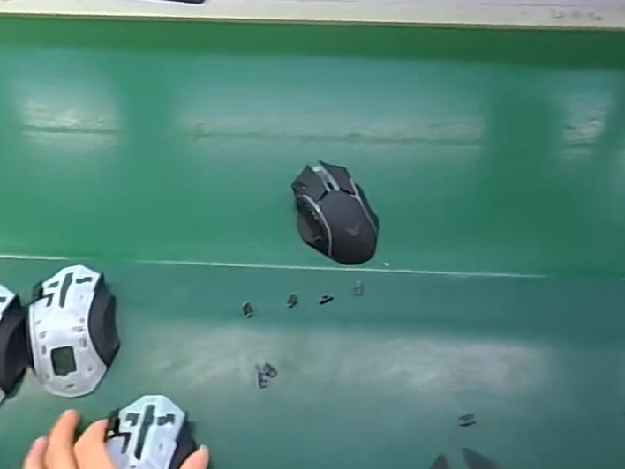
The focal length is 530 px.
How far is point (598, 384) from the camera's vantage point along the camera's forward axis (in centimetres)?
106.0

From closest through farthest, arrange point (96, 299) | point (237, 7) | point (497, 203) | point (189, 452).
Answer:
1. point (189, 452)
2. point (96, 299)
3. point (237, 7)
4. point (497, 203)

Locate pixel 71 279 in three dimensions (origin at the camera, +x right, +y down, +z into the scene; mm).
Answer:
(-218, 40, 478)

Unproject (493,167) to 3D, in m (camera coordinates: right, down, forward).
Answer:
(0.451, -0.169, 1.317)

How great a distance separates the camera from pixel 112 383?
0.46m

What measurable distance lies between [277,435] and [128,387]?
0.448ft

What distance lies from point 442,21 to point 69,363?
0.60m

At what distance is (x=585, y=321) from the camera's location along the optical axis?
1087mm

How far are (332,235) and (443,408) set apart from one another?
0.596 ft

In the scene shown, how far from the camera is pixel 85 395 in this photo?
1.456 feet

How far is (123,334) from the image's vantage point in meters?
0.49

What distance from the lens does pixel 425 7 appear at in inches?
28.25

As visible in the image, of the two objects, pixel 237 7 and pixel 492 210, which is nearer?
pixel 237 7

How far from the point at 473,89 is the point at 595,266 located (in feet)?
1.68

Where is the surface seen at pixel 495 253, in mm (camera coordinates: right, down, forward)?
(484, 50, 1392)

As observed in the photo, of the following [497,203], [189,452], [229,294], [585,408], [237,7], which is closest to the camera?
[189,452]

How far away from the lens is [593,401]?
1.06 meters

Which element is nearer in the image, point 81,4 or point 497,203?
point 81,4

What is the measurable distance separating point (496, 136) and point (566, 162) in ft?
0.97

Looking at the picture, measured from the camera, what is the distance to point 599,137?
0.89 meters

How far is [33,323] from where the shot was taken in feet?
1.45

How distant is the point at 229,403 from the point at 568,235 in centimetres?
89.1

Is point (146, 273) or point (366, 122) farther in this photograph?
point (366, 122)
